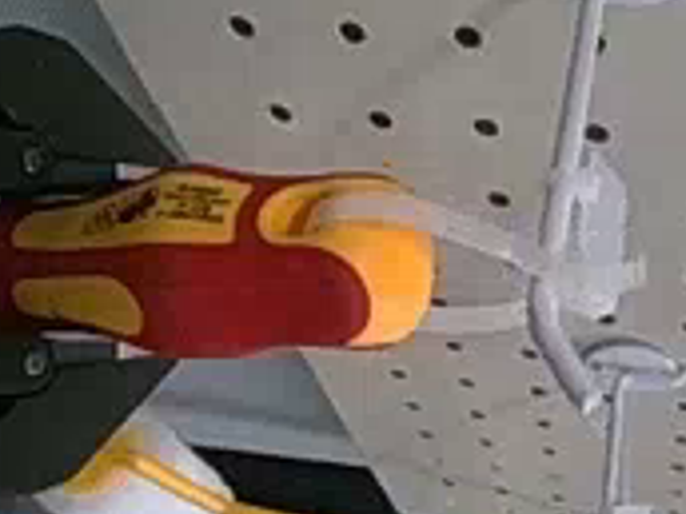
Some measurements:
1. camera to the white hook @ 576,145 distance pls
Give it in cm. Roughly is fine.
The white hook @ 576,145 has a depth from the camera of 13 centimetres.
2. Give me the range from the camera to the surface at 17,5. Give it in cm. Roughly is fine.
The depth of the surface at 17,5 is 30 centimetres.
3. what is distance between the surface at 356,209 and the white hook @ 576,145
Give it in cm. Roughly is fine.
The distance separating the surface at 356,209 and the white hook @ 576,145 is roughly 4 centimetres.
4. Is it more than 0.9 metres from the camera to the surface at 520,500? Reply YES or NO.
NO
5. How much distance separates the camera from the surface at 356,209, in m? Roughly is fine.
In this image, the depth of the surface at 356,209 is roughly 0.11 metres.
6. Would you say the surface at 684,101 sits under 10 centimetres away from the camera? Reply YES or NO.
NO
